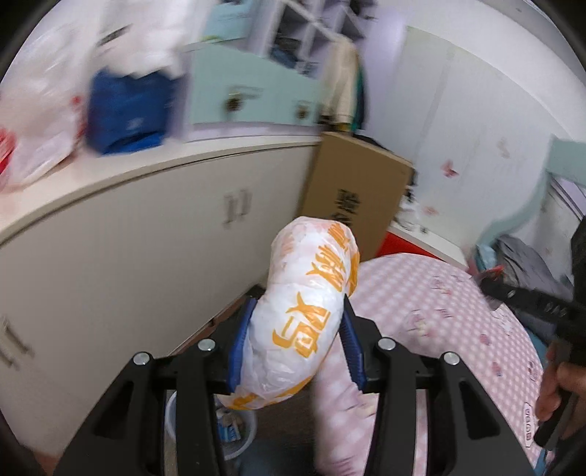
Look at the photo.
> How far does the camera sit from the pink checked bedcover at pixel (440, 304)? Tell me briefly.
32.7cm from the camera.
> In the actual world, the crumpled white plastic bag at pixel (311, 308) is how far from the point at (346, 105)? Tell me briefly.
Somewhere around 118.4cm.
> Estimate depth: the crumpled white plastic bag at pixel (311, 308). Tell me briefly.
9.2cm or so.
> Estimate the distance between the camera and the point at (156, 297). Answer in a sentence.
That's 53.4cm.
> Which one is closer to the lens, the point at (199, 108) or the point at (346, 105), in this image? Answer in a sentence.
The point at (199, 108) is nearer the lens.
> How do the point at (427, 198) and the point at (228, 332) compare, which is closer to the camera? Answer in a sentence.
The point at (228, 332) is nearer the lens.
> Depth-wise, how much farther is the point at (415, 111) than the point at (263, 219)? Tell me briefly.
28.5cm, approximately.
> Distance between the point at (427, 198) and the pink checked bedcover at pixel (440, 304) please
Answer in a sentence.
They're about 138.2cm apart.
